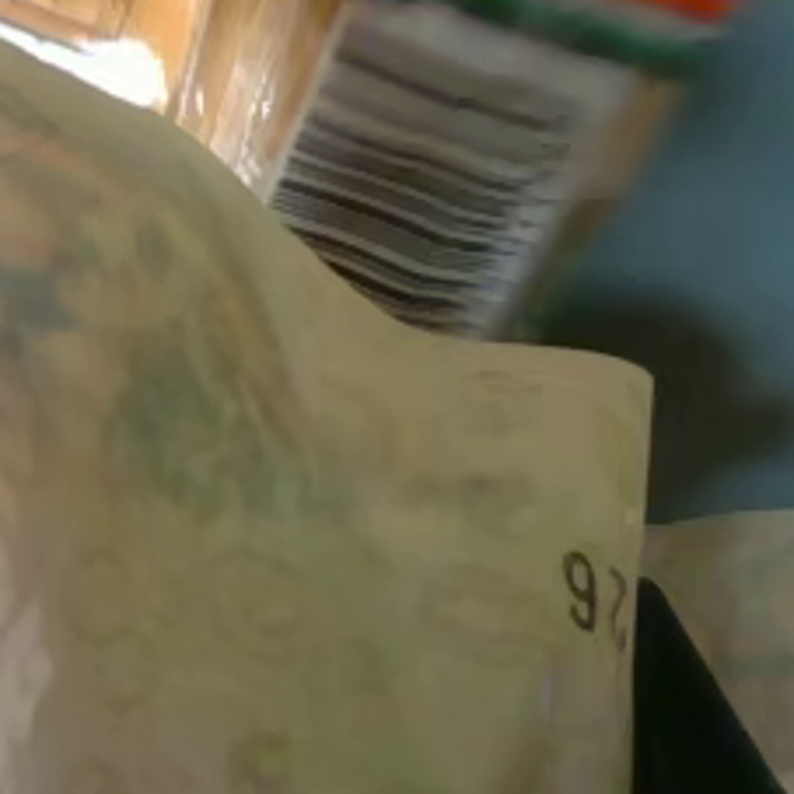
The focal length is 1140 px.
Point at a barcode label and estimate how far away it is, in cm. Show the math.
Position in the image: (463, 113)
Edge pixels: (306, 109), (565, 215)
Span in pixels = √((565 − 306)² + (215 − 109)²) = 280 px
Actual span ≈ 2.5 cm
Distance from the camera = focal length × actual span / span in pixels = 1140 × 2.5 / 280 = 10.2 cm
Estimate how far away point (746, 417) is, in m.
0.139
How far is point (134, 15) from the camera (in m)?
0.097
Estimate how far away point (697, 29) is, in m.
0.099
